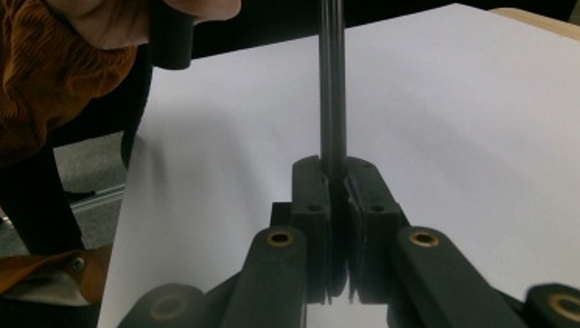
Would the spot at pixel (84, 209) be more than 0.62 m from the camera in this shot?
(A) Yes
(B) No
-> (A)
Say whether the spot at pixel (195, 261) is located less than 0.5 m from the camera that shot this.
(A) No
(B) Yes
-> (B)
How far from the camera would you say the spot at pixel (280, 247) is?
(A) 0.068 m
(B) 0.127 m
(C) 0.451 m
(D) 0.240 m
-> (A)
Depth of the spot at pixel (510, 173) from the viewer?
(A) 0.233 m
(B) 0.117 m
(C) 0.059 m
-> (A)
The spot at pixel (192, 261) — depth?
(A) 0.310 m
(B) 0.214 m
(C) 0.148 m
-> (B)
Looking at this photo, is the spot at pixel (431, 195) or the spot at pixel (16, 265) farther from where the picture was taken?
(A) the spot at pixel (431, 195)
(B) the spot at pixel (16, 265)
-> (B)
